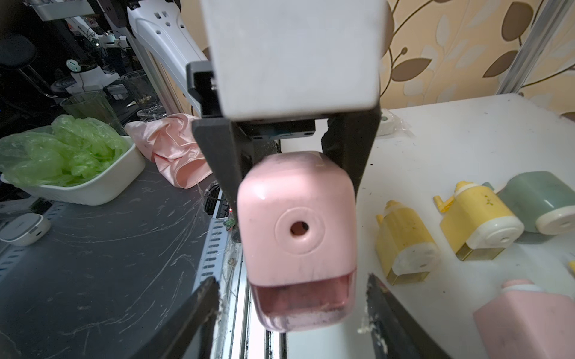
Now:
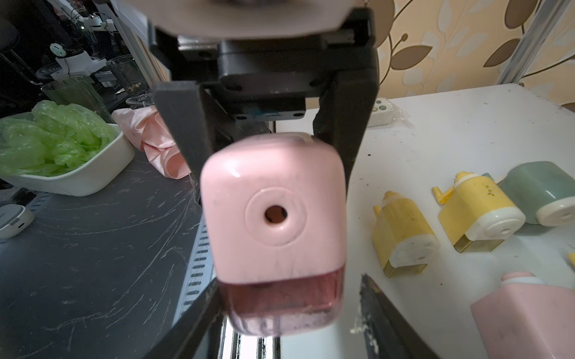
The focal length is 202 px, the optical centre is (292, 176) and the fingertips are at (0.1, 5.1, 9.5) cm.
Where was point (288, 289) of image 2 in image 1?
[305, 291]
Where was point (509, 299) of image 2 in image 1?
[509, 306]
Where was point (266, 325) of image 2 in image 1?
[289, 322]
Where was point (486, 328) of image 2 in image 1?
[488, 334]
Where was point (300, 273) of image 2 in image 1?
[320, 276]
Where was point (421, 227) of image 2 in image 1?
[422, 236]
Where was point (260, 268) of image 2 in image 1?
[286, 273]
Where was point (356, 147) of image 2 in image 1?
[363, 167]
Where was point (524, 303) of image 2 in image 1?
[523, 309]
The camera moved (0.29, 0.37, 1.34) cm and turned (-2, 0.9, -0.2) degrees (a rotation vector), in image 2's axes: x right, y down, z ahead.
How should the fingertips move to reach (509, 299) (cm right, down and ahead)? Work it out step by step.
In image 1: (509, 306)
Lens distortion: small
Corrected for the turn = (509, 306) rotated by (2, -0.9, 0.2) degrees = (497, 295)
Shift in x = 497 - 509 = -12 px
Pixels from centre = 497 - 292 = 205 px
Depth = (focal length × move right - pixels from centre × move ahead) / shift = (202 × 0.29 - 205 × 1.34) / (-12) = (58.58 - 274.7) / (-12) = -216.12 / (-12) = 18.0 cm
Right of the camera ≈ 19.5 cm
Down from the camera ≈ 10.4 cm
Offset = (right, down, depth) - fingertips = (19.5, 10.4, 18.0) - (0.1, 5.1, 9.5) = (19.4, 5.3, 8.5) cm
Between the fingers? no
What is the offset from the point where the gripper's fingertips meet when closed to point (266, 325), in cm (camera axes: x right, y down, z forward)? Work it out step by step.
In image 1: (289, 322)
Lens distortion: small, but non-square pixels can throw off triangulation
Estimated depth ≈ 8.3 cm
Right of the camera ≈ -1.1 cm
Down from the camera ≈ 5.8 cm
Offset = (right, down, depth) - fingertips = (-1.1, 5.8, 8.3) - (0.1, 5.1, 9.5) = (-1.2, 0.7, -1.2) cm
Between the fingers? yes
